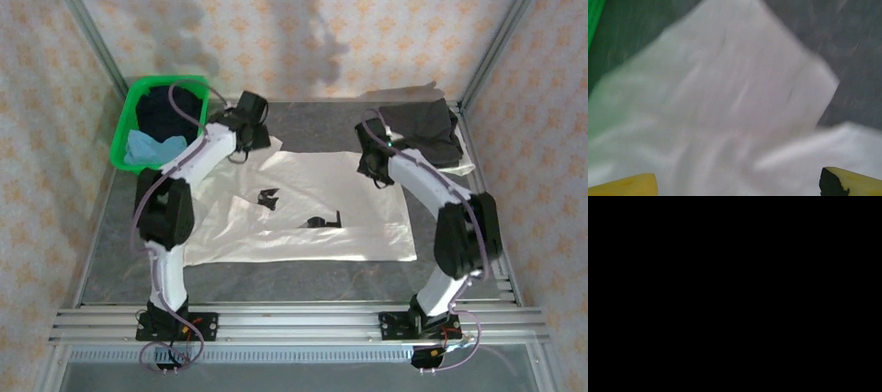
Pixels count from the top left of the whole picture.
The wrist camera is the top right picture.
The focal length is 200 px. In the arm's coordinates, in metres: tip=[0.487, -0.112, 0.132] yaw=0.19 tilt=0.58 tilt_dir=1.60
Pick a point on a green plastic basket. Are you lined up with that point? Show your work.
Green plastic basket: at (590, 25)
Spot straight below the gripper: (727, 150)
Gap right in the picture: about -0.139 m
Gap up in the picture: about 0.131 m
Picture right, in the arm's axes = (cos(yaw), sin(yaw)) = (cos(0.19), sin(0.19)) = (0.982, 0.189)
Picture up, in the arm's axes = (-sin(yaw), cos(yaw)) = (-0.189, 0.982)
Move = gap right * picture right + gap up * picture up = -0.139 * (0.982, 0.189) + 0.131 * (-0.189, 0.982) = (-0.161, 0.102) m
Target = tip + move = (0.487, -0.112) + (-0.161, 0.102) = (0.326, -0.010) m
Distance to move = sqrt((-0.161)^2 + 0.102^2) = 0.191 m
Lined up (within 0.02 m)? 0.191 >= 0.02, so no
